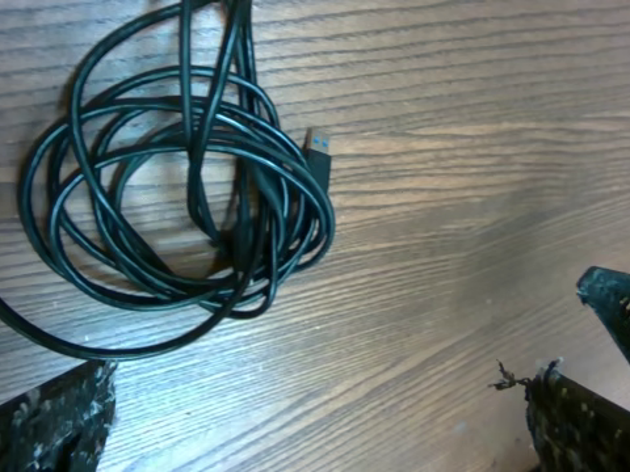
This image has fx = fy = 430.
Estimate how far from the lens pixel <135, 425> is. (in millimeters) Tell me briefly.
About 234 millimetres.
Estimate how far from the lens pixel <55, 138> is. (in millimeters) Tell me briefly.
About 178 millimetres.
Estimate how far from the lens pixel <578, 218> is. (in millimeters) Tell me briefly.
About 372 millimetres.
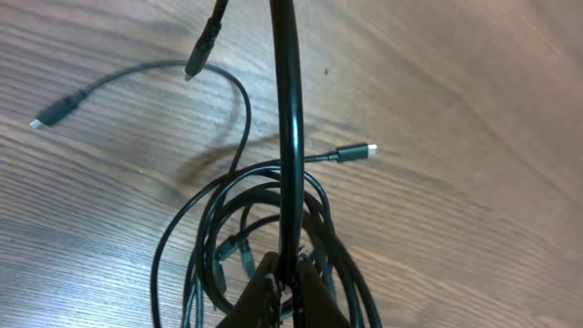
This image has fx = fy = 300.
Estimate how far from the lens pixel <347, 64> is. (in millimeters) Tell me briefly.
About 298 millimetres.
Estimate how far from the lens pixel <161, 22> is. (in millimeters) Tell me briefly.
About 233 millimetres.
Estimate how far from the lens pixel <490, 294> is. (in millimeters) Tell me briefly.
About 464 millimetres.
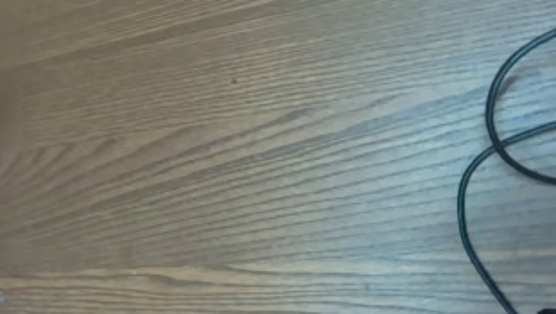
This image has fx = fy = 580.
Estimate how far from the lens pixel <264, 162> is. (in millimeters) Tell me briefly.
About 481 millimetres.
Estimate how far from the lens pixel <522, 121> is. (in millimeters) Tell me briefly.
About 415 millimetres.
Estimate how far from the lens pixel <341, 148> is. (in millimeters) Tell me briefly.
About 459 millimetres.
